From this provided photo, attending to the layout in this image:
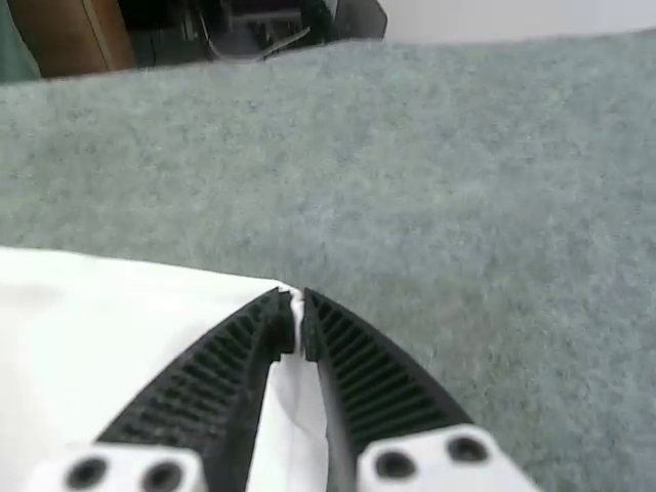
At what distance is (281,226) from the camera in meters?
0.269

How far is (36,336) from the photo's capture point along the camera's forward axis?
212 millimetres

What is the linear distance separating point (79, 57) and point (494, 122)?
3.520 ft

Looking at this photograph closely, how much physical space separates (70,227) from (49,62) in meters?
0.985

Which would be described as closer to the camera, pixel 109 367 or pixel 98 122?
pixel 109 367

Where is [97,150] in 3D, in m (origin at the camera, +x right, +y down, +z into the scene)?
(-0.139, -0.056, 0.291)

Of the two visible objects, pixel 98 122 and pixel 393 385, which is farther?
pixel 98 122

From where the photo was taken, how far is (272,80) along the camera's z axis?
1.097 ft

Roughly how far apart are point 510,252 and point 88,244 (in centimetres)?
23.6

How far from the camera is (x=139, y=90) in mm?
321

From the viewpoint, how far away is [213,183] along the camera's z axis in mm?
282

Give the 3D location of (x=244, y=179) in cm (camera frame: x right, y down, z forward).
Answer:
(-4.8, -3.7, 28.5)

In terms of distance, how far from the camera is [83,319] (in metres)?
0.215

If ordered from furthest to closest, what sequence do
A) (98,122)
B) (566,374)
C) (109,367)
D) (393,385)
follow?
(98,122), (566,374), (109,367), (393,385)

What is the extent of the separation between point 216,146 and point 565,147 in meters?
0.231

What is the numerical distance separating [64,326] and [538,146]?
29.9cm

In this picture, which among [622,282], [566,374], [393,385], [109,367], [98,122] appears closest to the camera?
[393,385]

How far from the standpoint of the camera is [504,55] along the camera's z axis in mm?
362

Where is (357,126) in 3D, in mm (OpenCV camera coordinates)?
(24, -76, 314)

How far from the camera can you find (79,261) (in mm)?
228

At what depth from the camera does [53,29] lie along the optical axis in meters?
0.993

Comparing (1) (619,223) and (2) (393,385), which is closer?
(2) (393,385)
